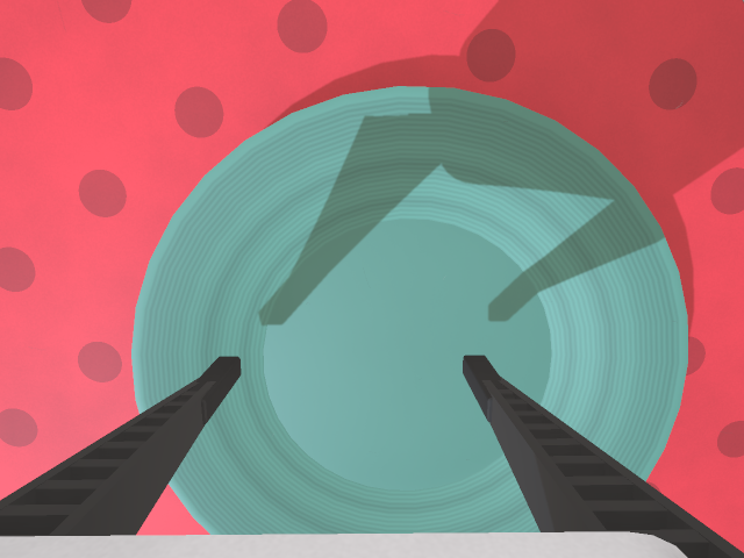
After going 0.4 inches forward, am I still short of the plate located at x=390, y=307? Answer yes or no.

yes

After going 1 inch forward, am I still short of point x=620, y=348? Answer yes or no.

no

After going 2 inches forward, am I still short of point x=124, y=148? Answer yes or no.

no

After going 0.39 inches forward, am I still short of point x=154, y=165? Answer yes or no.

yes

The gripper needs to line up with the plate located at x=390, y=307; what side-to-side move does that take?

right: 1.5 centimetres

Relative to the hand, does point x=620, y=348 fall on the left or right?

right

